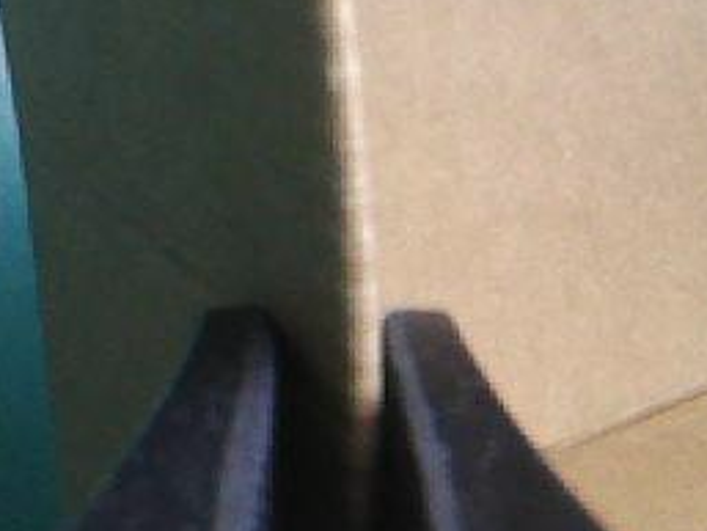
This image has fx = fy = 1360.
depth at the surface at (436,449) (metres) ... 0.094
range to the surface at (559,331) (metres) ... 0.225
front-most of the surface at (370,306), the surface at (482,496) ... surface at (482,496)
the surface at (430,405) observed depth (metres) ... 0.099
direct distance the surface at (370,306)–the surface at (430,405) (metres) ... 0.012
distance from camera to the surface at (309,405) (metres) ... 0.116
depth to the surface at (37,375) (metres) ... 0.344
